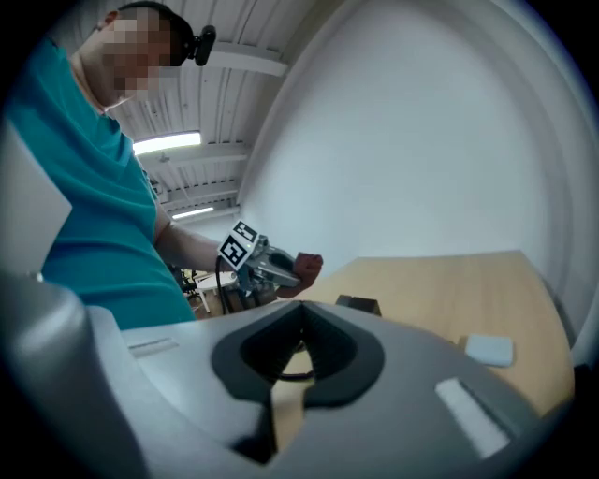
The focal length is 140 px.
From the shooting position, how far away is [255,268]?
0.281m

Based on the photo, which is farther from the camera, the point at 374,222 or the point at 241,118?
the point at 241,118

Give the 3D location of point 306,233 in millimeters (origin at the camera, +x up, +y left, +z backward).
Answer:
(27, -74, -1603)

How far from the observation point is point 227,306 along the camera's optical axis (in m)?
1.802

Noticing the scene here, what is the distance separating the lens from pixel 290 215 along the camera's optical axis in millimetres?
1797

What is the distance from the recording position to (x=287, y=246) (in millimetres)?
2114

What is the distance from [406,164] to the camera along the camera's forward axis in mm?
601

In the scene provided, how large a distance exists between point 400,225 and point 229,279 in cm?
165.3

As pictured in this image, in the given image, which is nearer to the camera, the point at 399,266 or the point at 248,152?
the point at 399,266

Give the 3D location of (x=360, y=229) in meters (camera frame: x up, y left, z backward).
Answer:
(0.044, -0.443, -0.984)

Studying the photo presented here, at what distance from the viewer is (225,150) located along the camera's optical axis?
84.06 inches

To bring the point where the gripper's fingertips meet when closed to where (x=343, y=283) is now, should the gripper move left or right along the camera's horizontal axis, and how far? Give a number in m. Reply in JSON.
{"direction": "right", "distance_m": 0.238}

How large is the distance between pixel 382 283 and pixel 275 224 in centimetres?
192.7

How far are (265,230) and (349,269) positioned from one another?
2.251m

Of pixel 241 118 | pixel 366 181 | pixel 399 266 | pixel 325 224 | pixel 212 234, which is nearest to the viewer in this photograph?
pixel 399 266

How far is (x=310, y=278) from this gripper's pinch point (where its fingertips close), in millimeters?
197

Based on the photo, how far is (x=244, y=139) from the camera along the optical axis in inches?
89.07

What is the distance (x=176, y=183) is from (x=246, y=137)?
230.5 cm

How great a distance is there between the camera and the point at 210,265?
32.7 centimetres

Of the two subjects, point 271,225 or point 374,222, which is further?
point 271,225

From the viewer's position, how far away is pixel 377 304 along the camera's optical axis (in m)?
0.320

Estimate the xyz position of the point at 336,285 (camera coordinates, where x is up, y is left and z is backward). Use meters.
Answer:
(-0.259, -0.189, -0.697)

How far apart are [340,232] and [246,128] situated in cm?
237.3

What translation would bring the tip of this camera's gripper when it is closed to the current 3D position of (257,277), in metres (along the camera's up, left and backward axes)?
(-0.042, 0.089, -0.201)

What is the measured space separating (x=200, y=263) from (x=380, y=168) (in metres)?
0.972

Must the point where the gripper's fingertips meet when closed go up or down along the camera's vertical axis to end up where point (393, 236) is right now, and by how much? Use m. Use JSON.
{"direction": "up", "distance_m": 0.050}

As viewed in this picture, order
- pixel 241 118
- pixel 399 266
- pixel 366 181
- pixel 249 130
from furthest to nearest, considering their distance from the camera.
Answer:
pixel 249 130 → pixel 241 118 → pixel 366 181 → pixel 399 266
